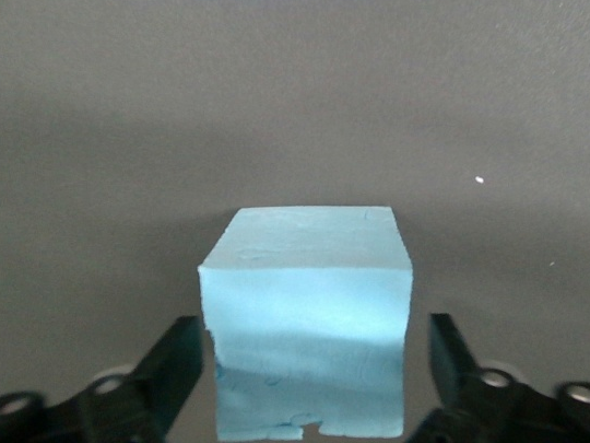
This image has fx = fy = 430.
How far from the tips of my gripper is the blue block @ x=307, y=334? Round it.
5 centimetres.
